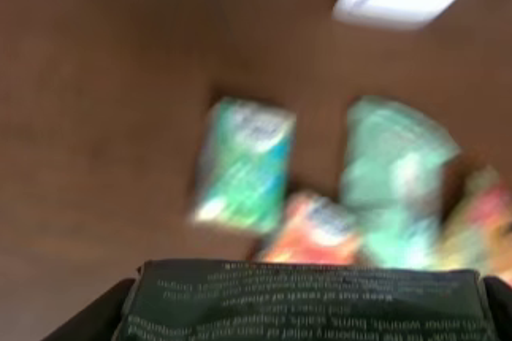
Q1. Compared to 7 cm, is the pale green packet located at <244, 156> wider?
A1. nope

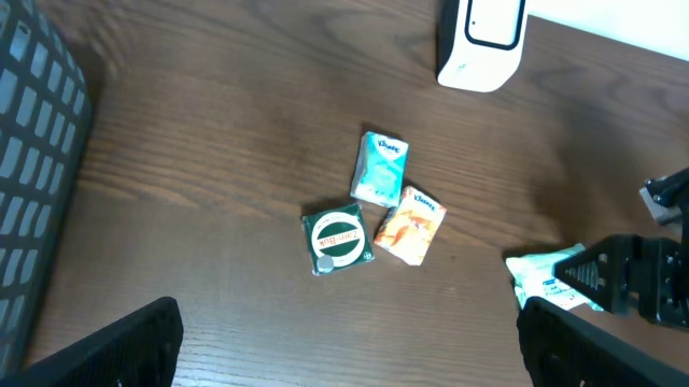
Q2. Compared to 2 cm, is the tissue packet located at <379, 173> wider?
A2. yep

